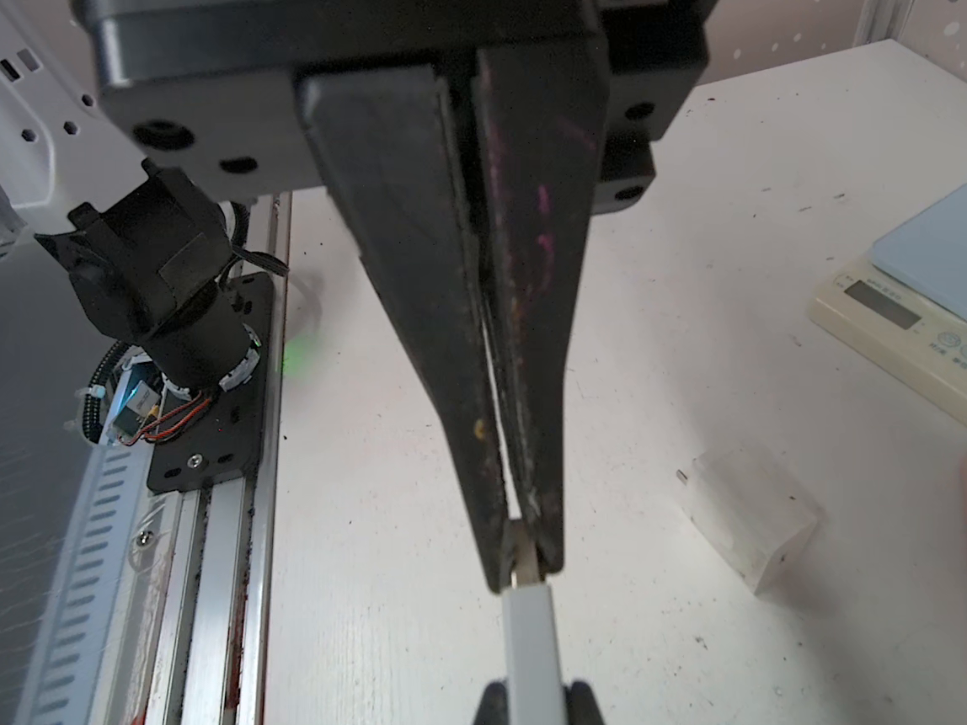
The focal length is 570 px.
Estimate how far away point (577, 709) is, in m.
0.085
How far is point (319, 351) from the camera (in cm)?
44.8
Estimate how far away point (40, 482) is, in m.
0.396
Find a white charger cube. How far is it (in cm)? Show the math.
Pixel: (756, 516)
Endpoints: (709, 542), (787, 473)
Apparent size = √((787 − 709)² + (542 − 473)²) = 104 px
Actual size ≈ 5.2 cm
Distance from the camera = focal length × actual size / apparent size = 570 × 5.2 / 104 = 28.5 cm
